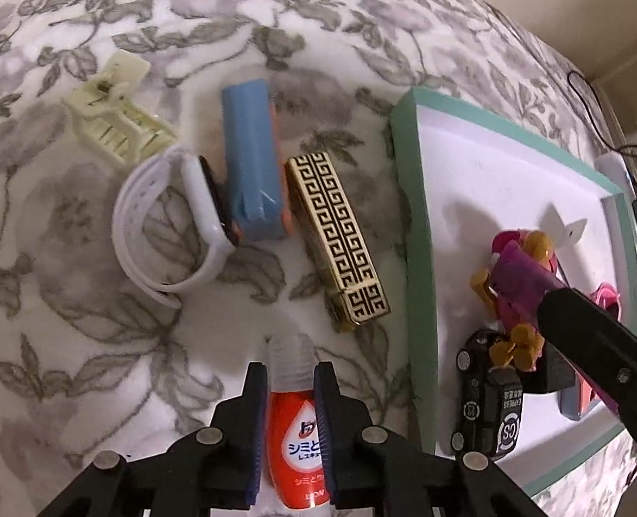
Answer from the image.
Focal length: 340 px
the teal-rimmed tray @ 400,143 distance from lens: 0.16 meters
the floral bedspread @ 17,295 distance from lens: 0.10 meters
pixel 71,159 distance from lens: 0.13 meters
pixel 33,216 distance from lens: 0.11 meters
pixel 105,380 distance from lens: 0.11 meters
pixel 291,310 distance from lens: 0.14 meters
